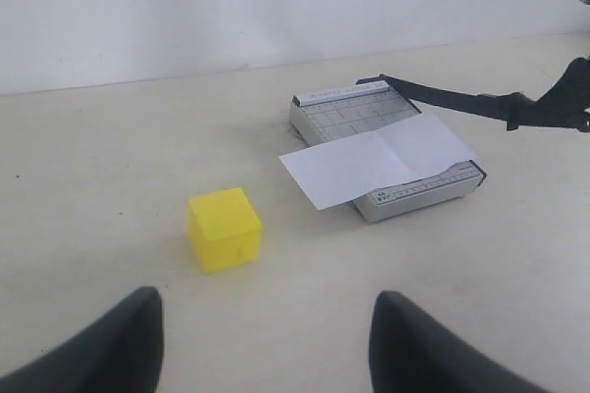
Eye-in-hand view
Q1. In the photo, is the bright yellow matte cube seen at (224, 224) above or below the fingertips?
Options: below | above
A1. above

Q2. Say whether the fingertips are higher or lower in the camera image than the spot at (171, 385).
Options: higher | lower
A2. higher

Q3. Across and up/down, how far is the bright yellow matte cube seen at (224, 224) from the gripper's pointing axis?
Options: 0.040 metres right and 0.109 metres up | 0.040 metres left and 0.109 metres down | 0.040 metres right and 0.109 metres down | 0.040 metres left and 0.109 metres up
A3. 0.040 metres left and 0.109 metres down

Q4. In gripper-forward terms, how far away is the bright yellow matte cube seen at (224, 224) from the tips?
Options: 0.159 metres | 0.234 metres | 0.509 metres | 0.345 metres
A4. 0.345 metres

